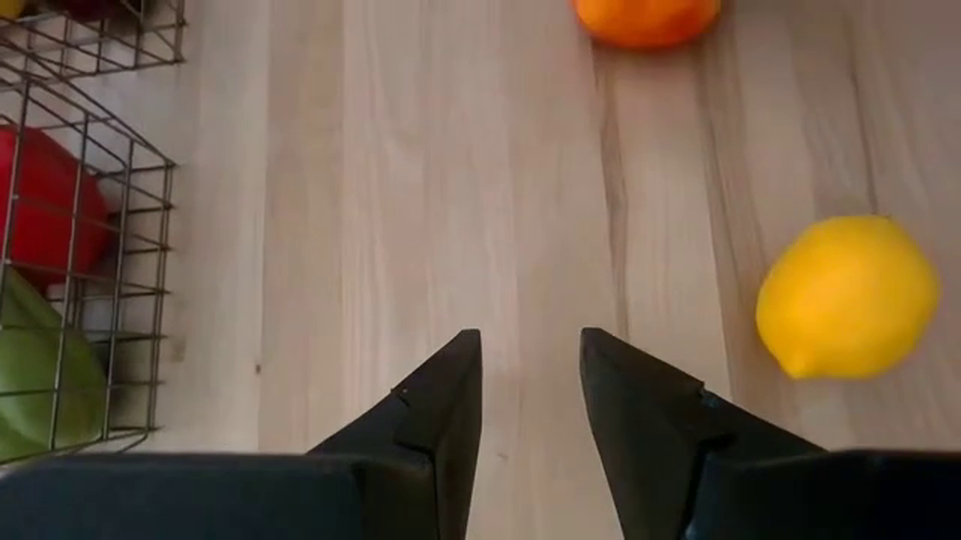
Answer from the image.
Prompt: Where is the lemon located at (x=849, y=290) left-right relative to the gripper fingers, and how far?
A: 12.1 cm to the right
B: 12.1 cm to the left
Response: A

